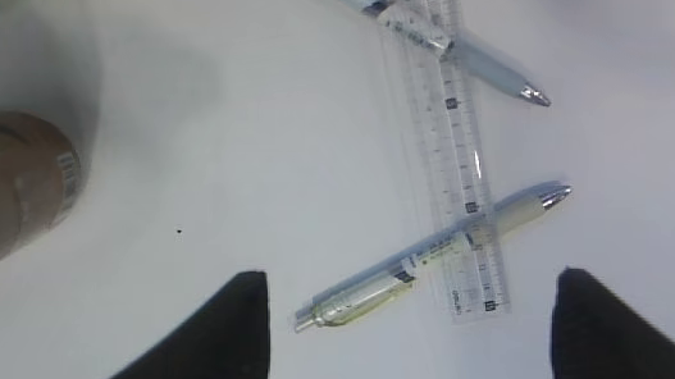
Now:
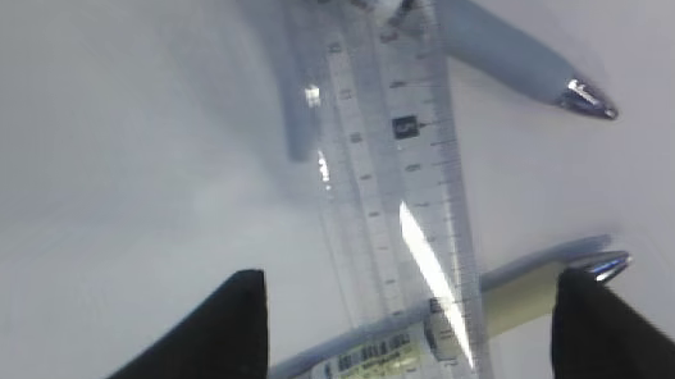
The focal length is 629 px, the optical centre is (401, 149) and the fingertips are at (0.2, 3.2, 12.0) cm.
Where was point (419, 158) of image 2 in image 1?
[458, 120]
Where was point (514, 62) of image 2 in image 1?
[498, 73]
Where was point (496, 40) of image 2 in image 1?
[489, 63]
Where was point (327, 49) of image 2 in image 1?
[416, 66]
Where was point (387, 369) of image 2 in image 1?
[444, 251]
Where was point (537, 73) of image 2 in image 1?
[508, 83]
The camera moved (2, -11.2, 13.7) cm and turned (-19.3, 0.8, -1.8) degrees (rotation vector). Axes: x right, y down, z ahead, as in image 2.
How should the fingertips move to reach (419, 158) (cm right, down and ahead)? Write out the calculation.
Same point in image 1: (458, 120)
Lens distortion: small
With the camera's turn undone = (458, 120) rotated by (19.3, -0.8, 1.8) degrees = (458, -102)
Shift in y = -102 - 158 = -260 px
Pixels from centre = -102 - 149 = -251 px
Depth = (focal length * move down - pixels from centre * move ahead) / shift = (629 * (-11.2) - (-251) * 13.7) / (-260) = (-7044.8 - (-3438.7)) / (-260) = -3606.1 / (-260) = 13.9 cm
Right of the camera = (x - centre x) * depth / focal length = (419 - 401) * 13.9 / 629 = 0.4 cm
Down from the camera = (y - centre y) * depth / focal length = (158 - 149) * 13.9 / 629 = 0.2 cm
Offset = (right, down, depth) - fingertips = (0.4, 0.2, 13.9) - (0.2, 3.2, 12.0) = (0.2, -3.0, 1.9) cm
Between the fingers? no
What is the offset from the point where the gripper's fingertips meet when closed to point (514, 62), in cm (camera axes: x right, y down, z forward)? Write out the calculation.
Same point in image 1: (498, 73)
Lens distortion: small
With the camera's turn undone = (498, 73) rotated by (19.3, -0.8, 1.8) degrees = (505, -156)
Shift in y = -156 - 62 = -218 px
Pixels from centre = -156 - 149 = -305 px
Depth = (focal length * move down - pixels from centre * move ahead) / shift = (629 * (-11.2) - (-305) * 13.7) / (-218) = (-7044.8 - (-4178.5)) / (-218) = -2866.3 / (-218) = 13.1 cm
Right of the camera = (x - centre x) * depth / focal length = (514 - 401) * 13.1 / 629 = 2.4 cm
Down from the camera = (y - centre y) * depth / focal length = (62 - 149) * 13.1 / 629 = -1.8 cm
Offset = (right, down, depth) - fingertips = (2.4, -1.8, 13.1) - (0.2, 3.2, 12.0) = (2.2, -5.0, 1.1) cm
Between the fingers? no
